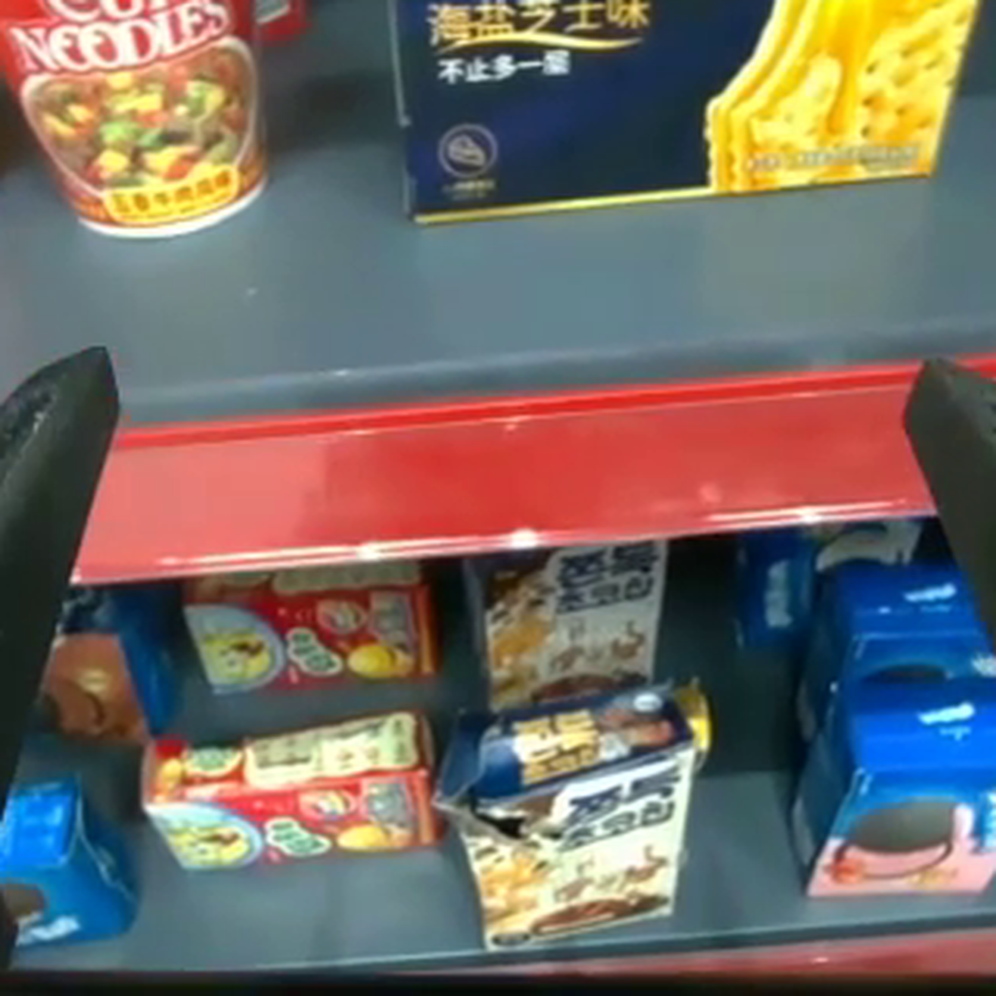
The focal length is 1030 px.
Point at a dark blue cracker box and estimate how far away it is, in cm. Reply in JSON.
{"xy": [919, 782], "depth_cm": 50.0}
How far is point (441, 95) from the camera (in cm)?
29.0
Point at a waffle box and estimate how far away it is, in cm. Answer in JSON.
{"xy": [685, 32], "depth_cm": 28.3}
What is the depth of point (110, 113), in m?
0.291
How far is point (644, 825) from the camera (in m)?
0.506
